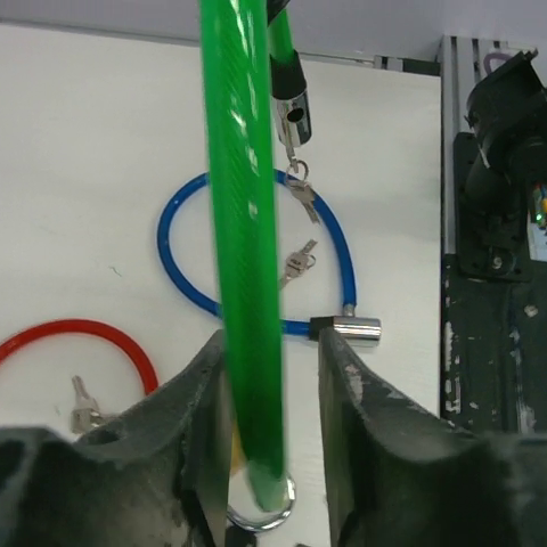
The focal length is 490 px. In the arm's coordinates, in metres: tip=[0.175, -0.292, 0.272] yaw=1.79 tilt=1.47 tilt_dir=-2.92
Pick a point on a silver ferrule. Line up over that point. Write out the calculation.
Silver ferrule: at (292, 108)
Spot straight below the gripper: (278, 336)
Error right in the image ≈ 0.007 m
Error up in the image ≈ 0.164 m
Image right, in the arm's axes = (cos(yaw), sin(yaw)) = (cos(1.79), sin(1.79)) = (-0.217, 0.976)
Image up, in the arm's axes = (-sin(yaw), cos(yaw)) = (-0.976, -0.217)
Move = error right · image right + error up · image up = 0.007 · (-0.217, 0.976) + 0.164 · (-0.976, -0.217) = (-0.162, -0.029) m
Goal = tip + move = (0.175, -0.292) + (-0.162, -0.029) = (0.013, -0.321) m
Distance to move = √((-0.162)² + (-0.029)²) = 0.165 m
Lined up before moving (within 0.02 m)? 0.165 ≥ 0.02, so no
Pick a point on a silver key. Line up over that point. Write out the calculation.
Silver key: at (299, 262)
Spot straight below the gripper: (278, 336)
Error right in the image ≈ 0.012 m
Error up in the image ≈ 0.207 m
Image right, in the arm's axes = (cos(yaw), sin(yaw)) = (cos(1.79), sin(1.79)) = (-0.217, 0.976)
Image up, in the arm's axes = (-sin(yaw), cos(yaw)) = (-0.976, -0.217)
Move = error right · image right + error up · image up = 0.012 · (-0.217, 0.976) + 0.207 · (-0.976, -0.217) = (-0.205, -0.033) m
Goal = tip + move = (0.175, -0.292) + (-0.205, -0.033) = (-0.030, -0.325) m
Distance to move = √((-0.205)² + (-0.033)²) = 0.208 m
Lined up before moving (within 0.02 m)? 0.208 ≥ 0.02, so no
